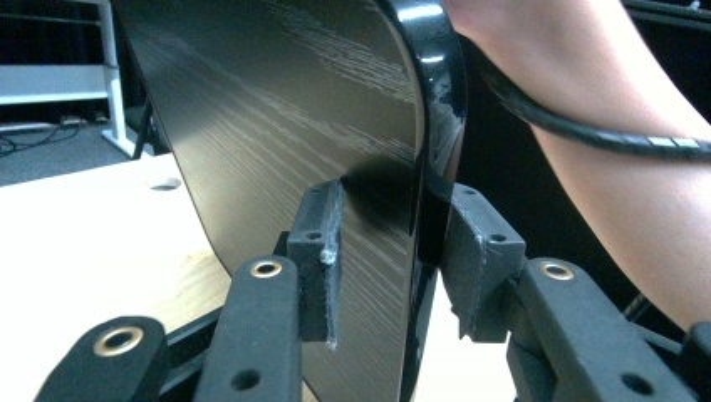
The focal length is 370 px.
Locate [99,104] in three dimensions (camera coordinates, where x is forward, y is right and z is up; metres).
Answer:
(1.917, -1.359, 0.516)

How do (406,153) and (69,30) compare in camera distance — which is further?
(69,30)

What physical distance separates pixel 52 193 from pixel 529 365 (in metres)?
0.574

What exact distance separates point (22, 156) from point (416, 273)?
206.1 cm

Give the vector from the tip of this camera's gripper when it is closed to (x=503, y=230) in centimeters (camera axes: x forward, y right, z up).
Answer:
(-3.3, 2.3, 0.1)

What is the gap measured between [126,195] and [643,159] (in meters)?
0.548

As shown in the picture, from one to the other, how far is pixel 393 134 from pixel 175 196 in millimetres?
497

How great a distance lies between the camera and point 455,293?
8.8 cm

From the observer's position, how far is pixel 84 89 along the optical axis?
163.5cm

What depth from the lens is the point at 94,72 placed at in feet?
5.369

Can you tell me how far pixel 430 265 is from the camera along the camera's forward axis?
0.317 feet

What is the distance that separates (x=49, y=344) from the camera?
0.291 metres

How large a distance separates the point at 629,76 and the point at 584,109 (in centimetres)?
2.4

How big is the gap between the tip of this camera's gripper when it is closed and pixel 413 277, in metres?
0.023

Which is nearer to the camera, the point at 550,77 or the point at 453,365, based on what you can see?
the point at 550,77

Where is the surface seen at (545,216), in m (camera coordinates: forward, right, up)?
(1.105, 0.580, -0.046)

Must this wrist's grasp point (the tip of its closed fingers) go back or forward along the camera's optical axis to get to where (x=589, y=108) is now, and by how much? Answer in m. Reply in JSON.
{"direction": "forward", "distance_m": 0.073}

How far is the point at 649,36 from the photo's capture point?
856 millimetres

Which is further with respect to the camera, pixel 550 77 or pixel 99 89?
pixel 99 89

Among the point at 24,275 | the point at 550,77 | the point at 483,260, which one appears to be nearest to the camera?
the point at 483,260

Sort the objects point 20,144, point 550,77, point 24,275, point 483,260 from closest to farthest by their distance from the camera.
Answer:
point 483,260, point 550,77, point 24,275, point 20,144

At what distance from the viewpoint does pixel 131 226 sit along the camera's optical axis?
1.426ft

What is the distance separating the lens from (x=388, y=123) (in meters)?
0.084

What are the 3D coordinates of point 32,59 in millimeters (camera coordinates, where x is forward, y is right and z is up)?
(1598, -1427, 629)

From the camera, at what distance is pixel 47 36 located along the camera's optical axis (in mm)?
1602

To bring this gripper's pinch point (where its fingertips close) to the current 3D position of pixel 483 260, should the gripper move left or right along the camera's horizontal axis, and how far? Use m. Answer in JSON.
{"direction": "right", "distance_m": 0.017}

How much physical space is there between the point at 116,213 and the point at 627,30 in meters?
0.520
